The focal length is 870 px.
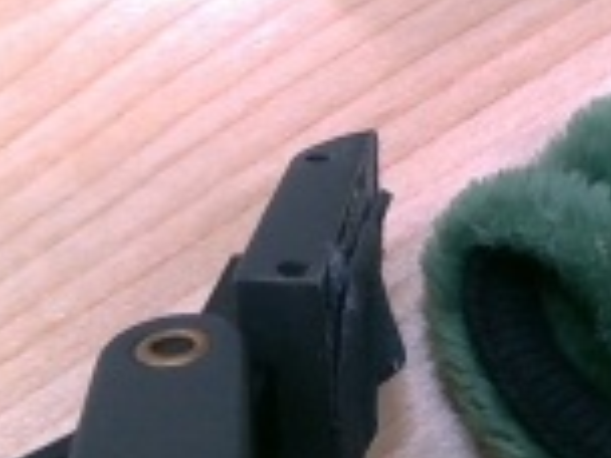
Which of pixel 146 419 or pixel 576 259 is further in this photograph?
pixel 576 259

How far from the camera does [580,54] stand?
0.125 m

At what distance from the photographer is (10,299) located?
0.119 metres

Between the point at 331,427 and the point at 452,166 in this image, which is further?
the point at 452,166

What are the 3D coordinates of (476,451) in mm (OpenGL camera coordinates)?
(20, -26, -102)

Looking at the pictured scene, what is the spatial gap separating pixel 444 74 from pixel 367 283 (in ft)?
0.164

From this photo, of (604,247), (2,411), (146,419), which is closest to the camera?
(146,419)

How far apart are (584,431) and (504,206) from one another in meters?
0.025

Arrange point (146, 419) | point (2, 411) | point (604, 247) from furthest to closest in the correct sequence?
point (2, 411) > point (604, 247) > point (146, 419)

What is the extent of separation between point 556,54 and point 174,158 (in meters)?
0.058

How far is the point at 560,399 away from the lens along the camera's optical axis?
88 mm

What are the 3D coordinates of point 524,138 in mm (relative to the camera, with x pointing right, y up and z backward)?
(31, 13, -120)

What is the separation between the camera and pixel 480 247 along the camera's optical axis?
93 mm

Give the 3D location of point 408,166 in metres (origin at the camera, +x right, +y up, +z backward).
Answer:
(0.015, 0.009, -0.120)

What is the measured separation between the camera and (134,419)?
0.065m

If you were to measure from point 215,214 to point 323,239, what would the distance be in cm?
4.5

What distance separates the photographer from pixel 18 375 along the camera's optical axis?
114 mm

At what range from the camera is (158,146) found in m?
0.127

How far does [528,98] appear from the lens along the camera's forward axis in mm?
123

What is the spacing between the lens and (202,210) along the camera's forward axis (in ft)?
0.398

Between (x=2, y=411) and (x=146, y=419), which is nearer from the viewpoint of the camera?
(x=146, y=419)

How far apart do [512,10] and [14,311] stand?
82 mm

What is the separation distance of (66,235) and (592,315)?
0.232 ft
